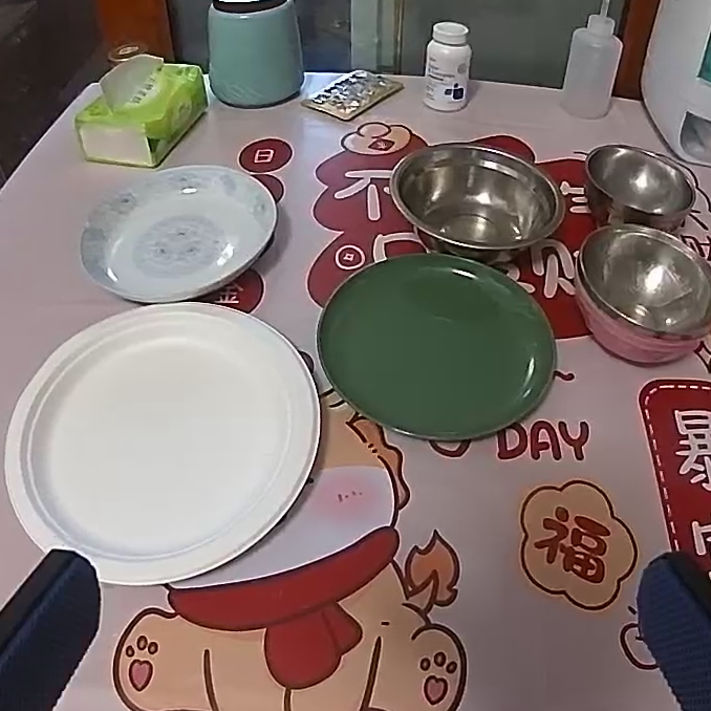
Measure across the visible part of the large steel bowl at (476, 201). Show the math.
Actual size ≈ 15.1 cm
Edge pixels: (390, 183), (561, 220)
Size in pixels = √((561 - 390)² + (220 - 183)²) = 175 px
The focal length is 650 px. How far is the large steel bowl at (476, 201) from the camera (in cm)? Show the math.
Distance = focal length · actual size / size in pixels = 650 · 15.1 / 175 = 56.1 cm
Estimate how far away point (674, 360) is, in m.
0.483
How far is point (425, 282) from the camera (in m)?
0.510
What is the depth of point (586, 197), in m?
0.564
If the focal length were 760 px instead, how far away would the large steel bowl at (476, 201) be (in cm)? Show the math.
Distance = focal length · actual size / size in pixels = 760 · 15.1 / 175 = 65.6 cm
